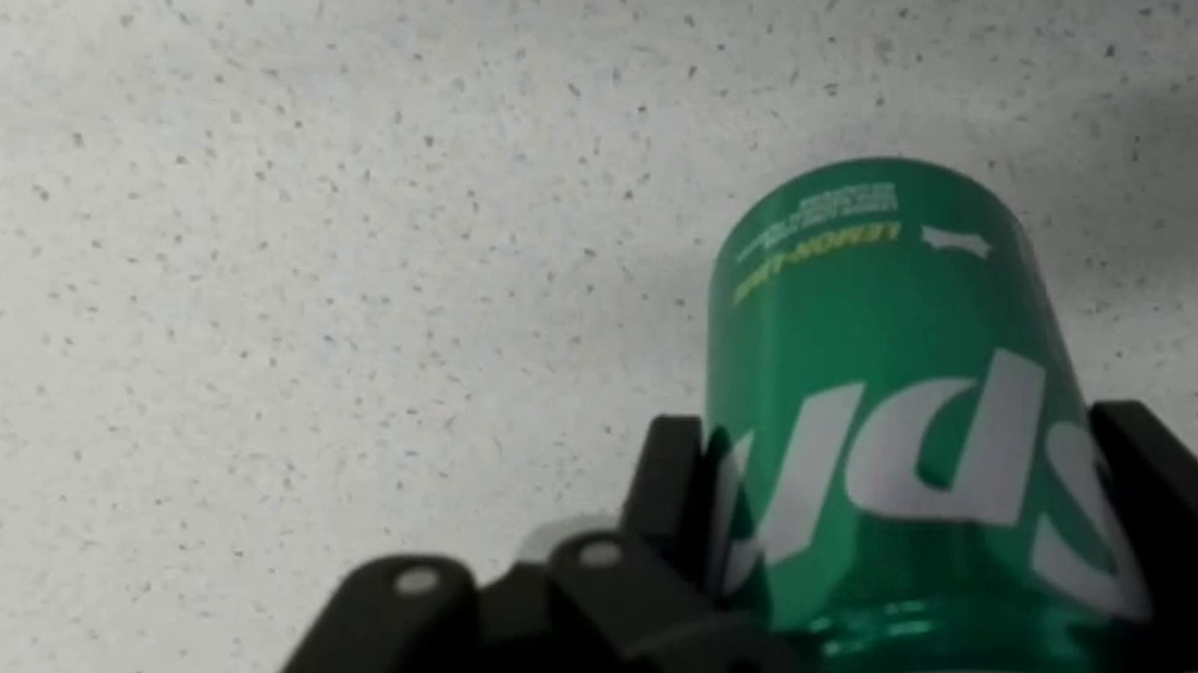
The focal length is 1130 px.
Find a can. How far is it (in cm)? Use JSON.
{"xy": [918, 542], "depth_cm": 12.4}
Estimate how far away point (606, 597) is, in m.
0.111
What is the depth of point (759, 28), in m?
0.262
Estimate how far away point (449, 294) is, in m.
0.304
